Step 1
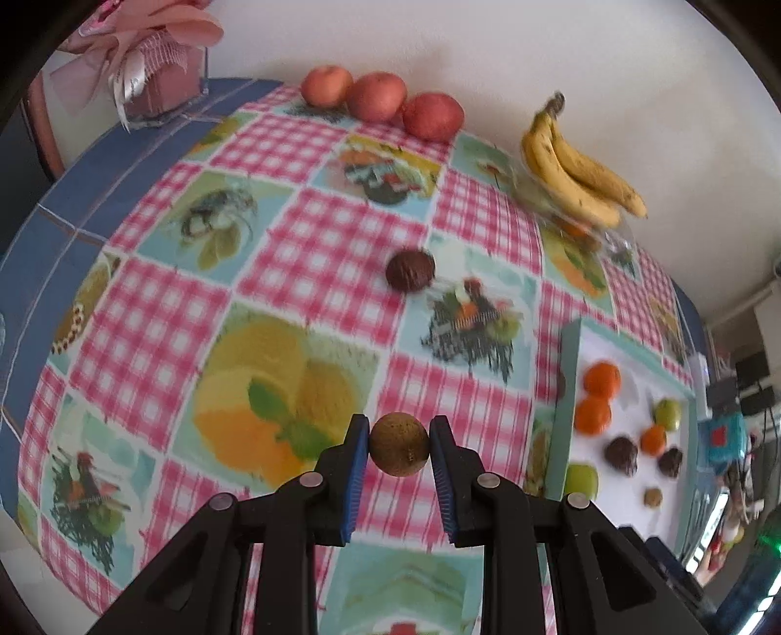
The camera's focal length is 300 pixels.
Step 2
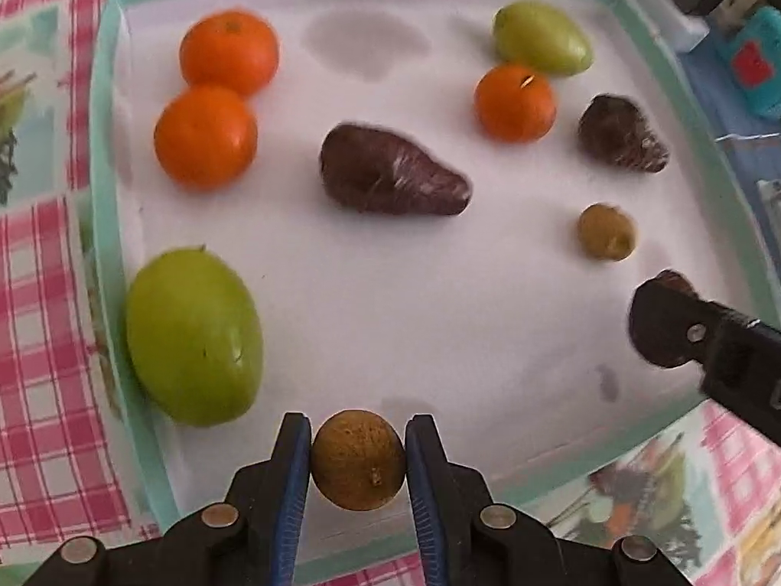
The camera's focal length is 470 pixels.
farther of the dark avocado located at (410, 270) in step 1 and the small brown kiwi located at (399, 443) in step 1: dark avocado
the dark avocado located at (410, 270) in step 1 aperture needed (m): 0.035
